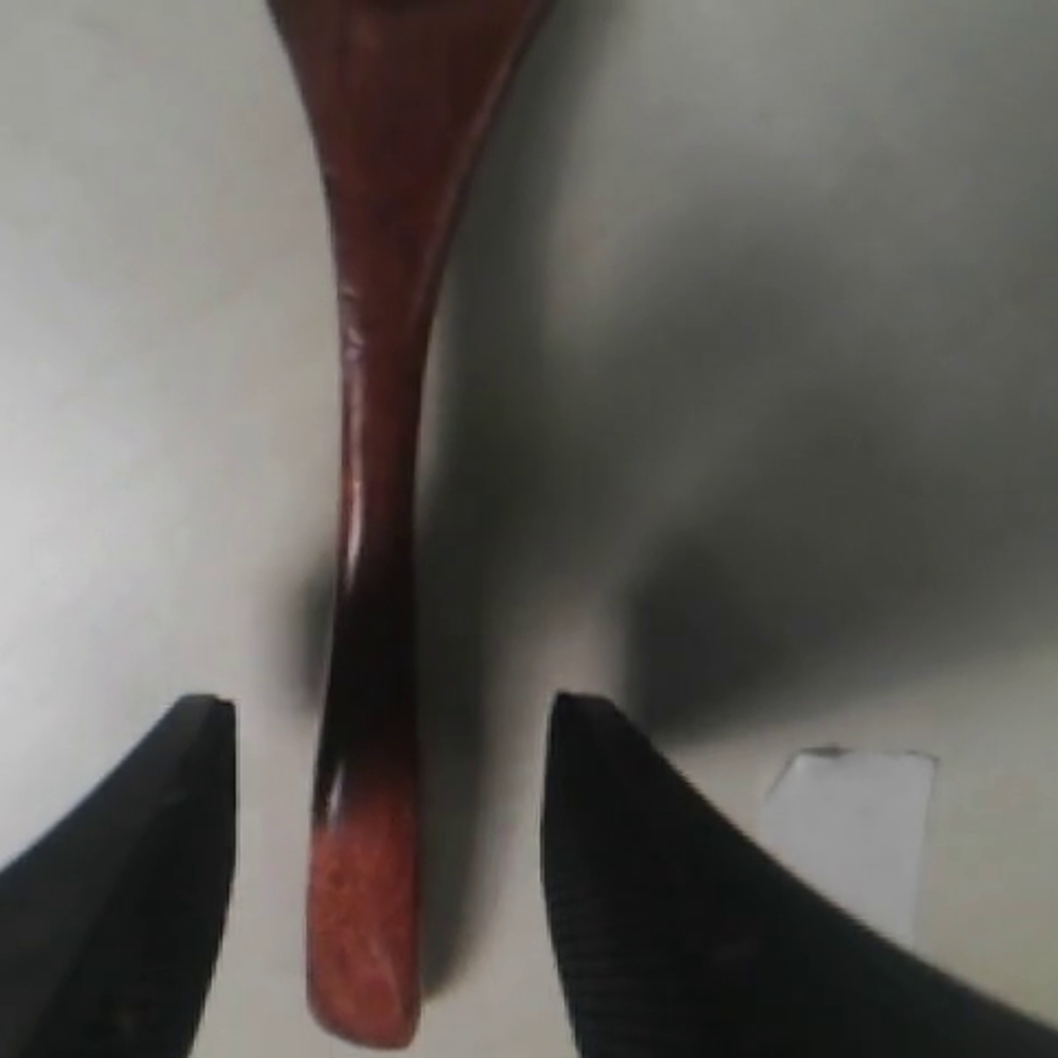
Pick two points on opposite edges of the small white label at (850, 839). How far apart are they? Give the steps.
Actual size ≈ 1.9 cm
Edge pixels: (761, 826), (922, 850)
Size in the image = √((922 − 761)² + (850 − 826)²) = 163 px
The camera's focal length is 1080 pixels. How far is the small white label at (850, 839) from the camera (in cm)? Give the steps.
Depth = focal length × actual size ÷ size in the image = 1080 × 1.9 ÷ 163 = 12.6 cm
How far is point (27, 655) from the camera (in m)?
0.138
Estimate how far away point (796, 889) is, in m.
0.080
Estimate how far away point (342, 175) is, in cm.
9.9
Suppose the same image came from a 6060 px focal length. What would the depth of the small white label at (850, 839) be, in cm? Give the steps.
Depth = focal length × actual size ÷ size in the image = 6060 × 1.9 ÷ 163 = 70.6 cm
